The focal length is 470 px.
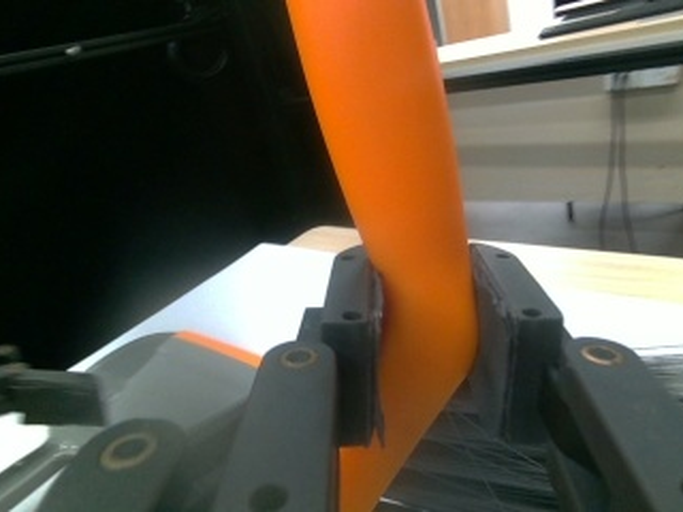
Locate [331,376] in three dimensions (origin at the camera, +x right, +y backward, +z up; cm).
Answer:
(-0.1, -6.5, -1.7)

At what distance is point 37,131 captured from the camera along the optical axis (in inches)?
44.05

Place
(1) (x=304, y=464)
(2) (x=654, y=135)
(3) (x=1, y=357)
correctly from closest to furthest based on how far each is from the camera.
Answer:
(1) (x=304, y=464) < (3) (x=1, y=357) < (2) (x=654, y=135)

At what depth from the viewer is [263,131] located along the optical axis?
1.580 m

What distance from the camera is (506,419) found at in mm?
77

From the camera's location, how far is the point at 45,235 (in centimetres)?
114.6

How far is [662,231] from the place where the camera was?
4.719ft

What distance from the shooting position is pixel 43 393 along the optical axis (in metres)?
0.207

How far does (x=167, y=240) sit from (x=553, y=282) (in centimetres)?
118.2

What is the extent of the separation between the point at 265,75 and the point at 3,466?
1301mm

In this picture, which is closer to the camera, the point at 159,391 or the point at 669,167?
the point at 159,391

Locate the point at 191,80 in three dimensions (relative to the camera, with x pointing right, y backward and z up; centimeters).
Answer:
(-43.5, -138.7, 51.4)

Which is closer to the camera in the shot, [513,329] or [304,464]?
[304,464]

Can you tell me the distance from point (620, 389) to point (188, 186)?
1.450 m

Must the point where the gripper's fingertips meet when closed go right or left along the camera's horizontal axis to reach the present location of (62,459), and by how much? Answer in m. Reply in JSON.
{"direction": "left", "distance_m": 0.205}

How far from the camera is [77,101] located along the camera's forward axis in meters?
1.178

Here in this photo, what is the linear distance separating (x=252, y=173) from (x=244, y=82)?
0.947 feet

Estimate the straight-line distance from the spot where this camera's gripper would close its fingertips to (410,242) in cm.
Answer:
2.9

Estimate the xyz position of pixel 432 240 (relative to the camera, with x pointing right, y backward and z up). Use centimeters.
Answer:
(1.7, -8.4, 0.3)

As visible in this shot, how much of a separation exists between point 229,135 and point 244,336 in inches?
45.29

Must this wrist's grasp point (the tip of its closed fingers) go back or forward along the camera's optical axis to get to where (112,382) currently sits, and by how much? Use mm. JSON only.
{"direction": "forward", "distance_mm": 323}

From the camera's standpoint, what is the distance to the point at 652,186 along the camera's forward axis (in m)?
1.247

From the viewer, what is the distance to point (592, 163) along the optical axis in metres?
1.300

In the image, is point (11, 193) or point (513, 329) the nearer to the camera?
point (513, 329)

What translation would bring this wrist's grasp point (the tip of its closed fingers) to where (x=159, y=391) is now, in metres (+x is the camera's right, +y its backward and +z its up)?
(-0.176, -0.307, -0.112)

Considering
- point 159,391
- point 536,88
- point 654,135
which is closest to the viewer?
point 159,391
